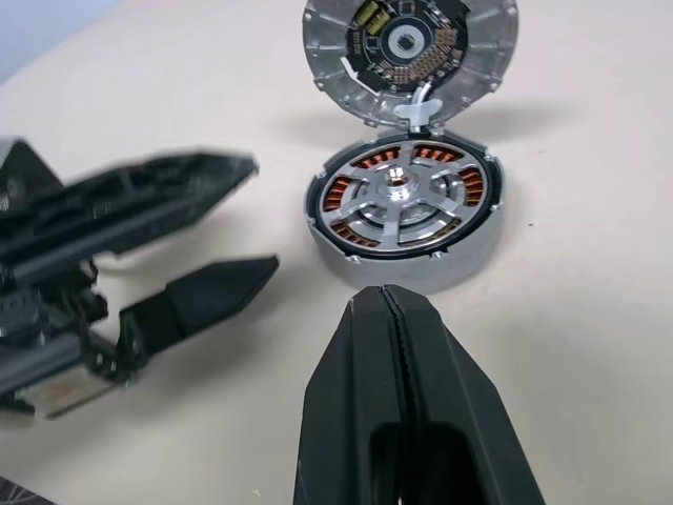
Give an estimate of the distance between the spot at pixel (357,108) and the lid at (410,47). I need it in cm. The distance is about 3.7 centimetres.
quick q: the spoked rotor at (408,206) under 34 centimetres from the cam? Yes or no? Yes.
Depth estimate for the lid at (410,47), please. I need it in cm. Roughly 18.7 centimetres.
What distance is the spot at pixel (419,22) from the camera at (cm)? 17.9 centimetres, roughly.
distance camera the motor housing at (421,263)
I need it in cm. It's about 17.4 centimetres away.
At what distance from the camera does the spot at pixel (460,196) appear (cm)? The camera is 18.7 centimetres from the spot at pixel (460,196).
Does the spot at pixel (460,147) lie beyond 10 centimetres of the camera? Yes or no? Yes.
